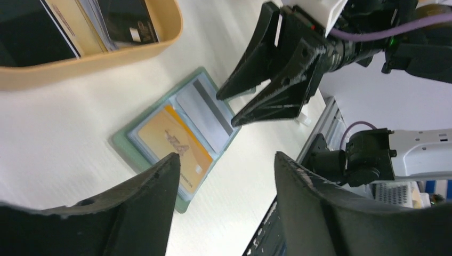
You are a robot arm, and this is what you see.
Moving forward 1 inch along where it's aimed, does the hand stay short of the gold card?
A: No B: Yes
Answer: B
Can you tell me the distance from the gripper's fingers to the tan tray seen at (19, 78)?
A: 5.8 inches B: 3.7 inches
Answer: A
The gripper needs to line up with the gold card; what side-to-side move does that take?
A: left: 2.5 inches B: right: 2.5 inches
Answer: A
